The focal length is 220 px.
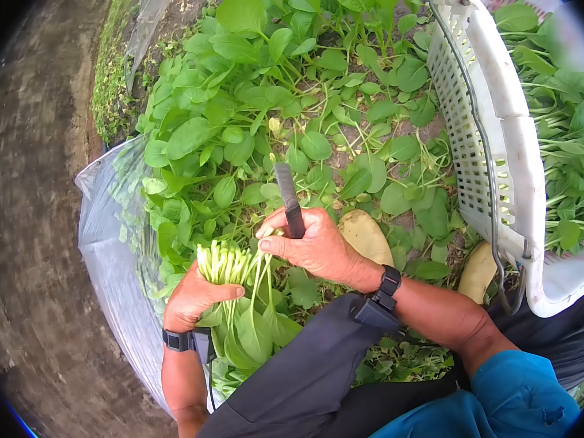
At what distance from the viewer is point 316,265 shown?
0.893 ft

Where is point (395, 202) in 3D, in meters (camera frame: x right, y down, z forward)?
(0.195, -0.031, 0.390)

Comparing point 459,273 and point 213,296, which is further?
point 459,273

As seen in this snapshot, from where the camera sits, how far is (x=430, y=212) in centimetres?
37.2

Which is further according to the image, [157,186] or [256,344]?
[157,186]

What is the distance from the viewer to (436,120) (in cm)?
34.7

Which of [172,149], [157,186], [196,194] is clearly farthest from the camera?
[196,194]

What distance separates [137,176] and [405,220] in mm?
1159

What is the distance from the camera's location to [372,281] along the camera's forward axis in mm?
271

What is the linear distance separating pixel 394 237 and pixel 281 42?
0.431m

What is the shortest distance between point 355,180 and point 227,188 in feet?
0.895

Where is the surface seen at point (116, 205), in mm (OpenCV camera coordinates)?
(-881, -69, 867)

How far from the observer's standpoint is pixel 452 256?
39.7 cm

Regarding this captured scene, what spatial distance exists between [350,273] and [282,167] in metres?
0.157

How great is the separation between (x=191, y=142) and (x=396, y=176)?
1.307 feet

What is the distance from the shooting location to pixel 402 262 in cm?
43.6

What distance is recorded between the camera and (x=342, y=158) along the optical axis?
17.80 inches

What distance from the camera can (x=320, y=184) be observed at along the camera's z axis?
47.7cm

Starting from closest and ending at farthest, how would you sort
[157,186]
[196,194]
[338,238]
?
[338,238] < [157,186] < [196,194]

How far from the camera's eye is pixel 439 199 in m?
0.367

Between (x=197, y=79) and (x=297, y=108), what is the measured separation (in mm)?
218

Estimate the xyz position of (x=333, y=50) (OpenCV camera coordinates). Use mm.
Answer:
(89, -373, 385)

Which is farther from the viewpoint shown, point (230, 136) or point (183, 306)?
point (230, 136)
